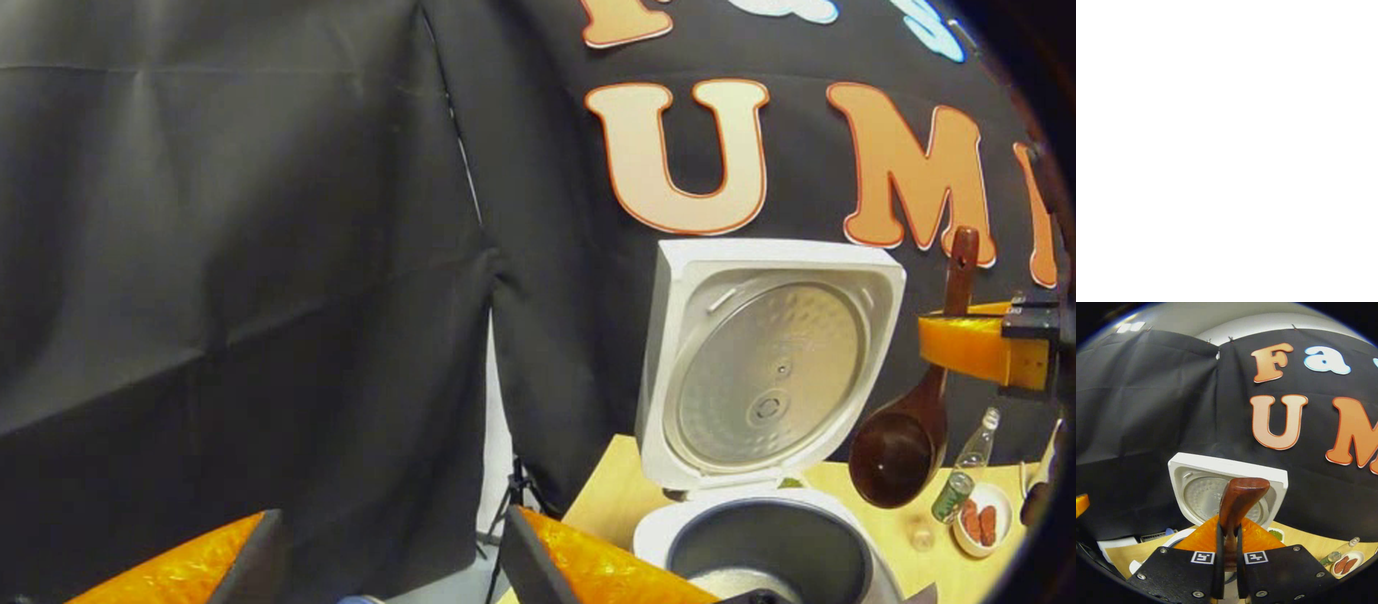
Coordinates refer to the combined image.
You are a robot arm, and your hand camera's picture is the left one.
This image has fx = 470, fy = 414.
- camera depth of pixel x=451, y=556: 116.1cm
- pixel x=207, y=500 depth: 40.0cm
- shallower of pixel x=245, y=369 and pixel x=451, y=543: pixel x=245, y=369
